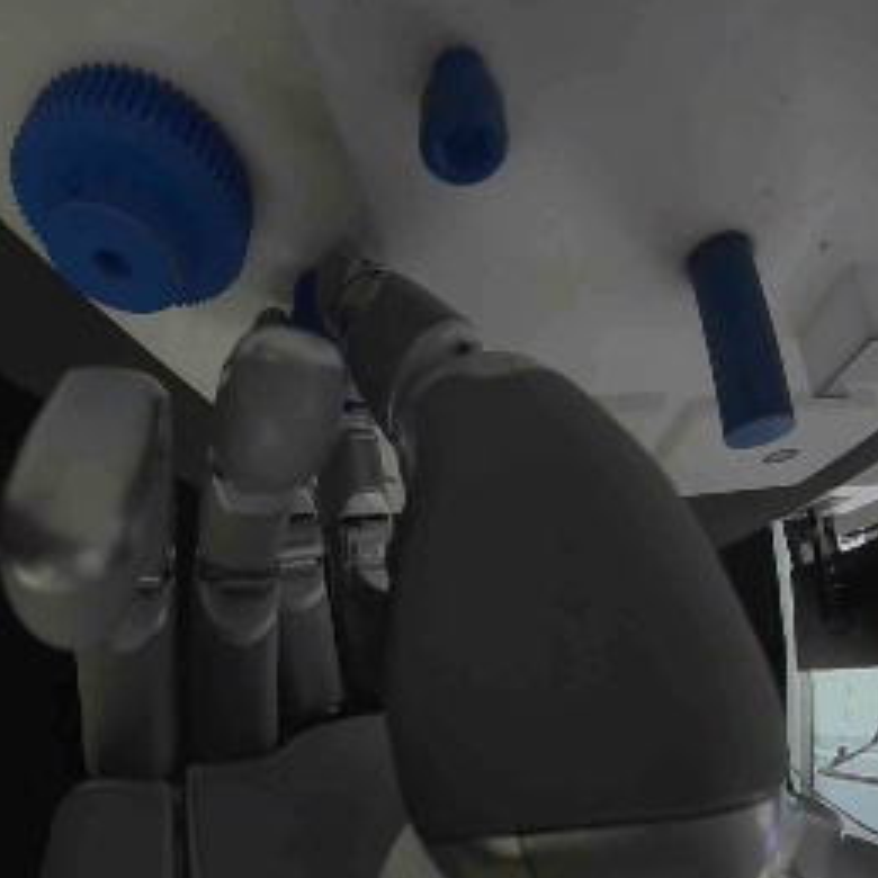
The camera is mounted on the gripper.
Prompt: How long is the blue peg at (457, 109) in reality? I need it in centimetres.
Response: About 1.8 centimeters.

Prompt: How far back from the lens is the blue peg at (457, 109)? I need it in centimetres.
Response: About 5.7 centimeters.

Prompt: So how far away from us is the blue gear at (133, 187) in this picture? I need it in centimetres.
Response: About 7.8 centimeters.

